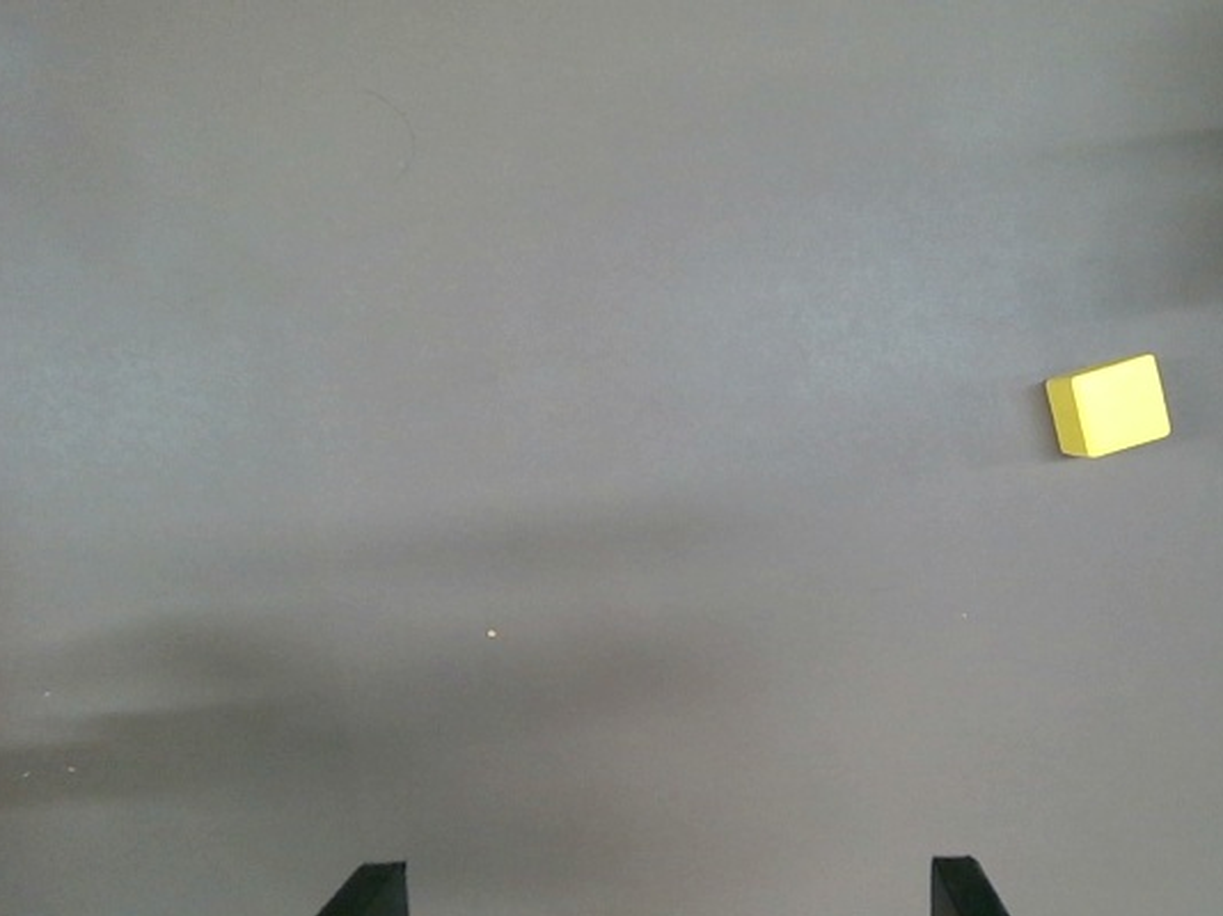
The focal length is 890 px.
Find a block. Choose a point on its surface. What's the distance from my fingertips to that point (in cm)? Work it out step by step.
Where the fingertips would meet: pixel (671, 875), depth ≈ 16.4 cm
Block: pixel (1107, 411), depth ≈ 51.5 cm
Ahead = object depth − fingertip depth = 51.5 − 16.4 = 35.1 cm
Right of the fingertips ≈ 23.1 cm
Down from the fingertips ≈ -14.3 cm
Total distance = √(ahead² + right² + down²) = √(35.1² + 23.1² + (-14.3)²) = 44.4 cm
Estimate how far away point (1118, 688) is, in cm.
58.5
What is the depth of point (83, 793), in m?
0.61
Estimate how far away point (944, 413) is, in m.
0.56
